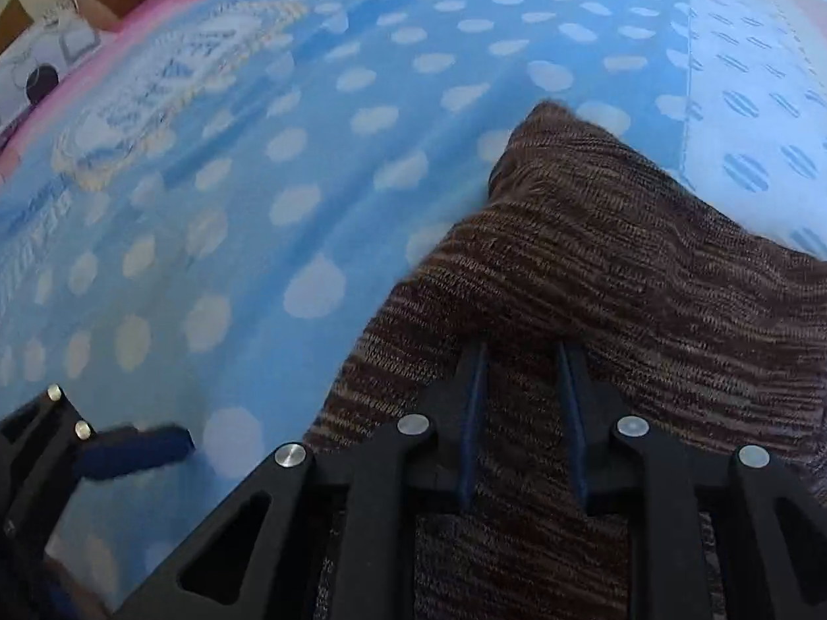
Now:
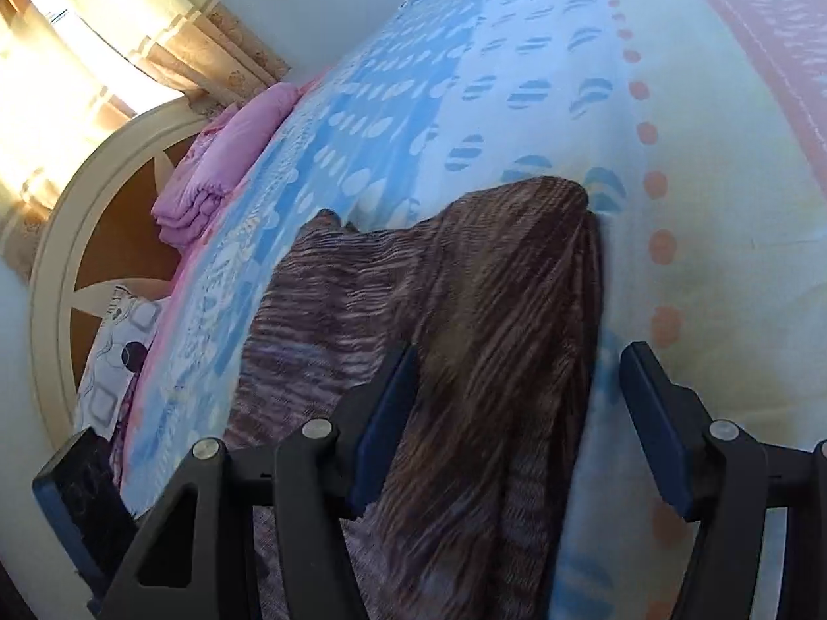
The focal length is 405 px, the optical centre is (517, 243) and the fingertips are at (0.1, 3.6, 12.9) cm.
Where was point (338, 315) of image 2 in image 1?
[680, 308]
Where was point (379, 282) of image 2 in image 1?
[749, 293]
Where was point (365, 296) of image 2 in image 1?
[728, 301]
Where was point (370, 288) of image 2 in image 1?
[736, 294]
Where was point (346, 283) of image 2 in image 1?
[684, 261]
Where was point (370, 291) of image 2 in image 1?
[737, 298]
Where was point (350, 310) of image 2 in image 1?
[705, 309]
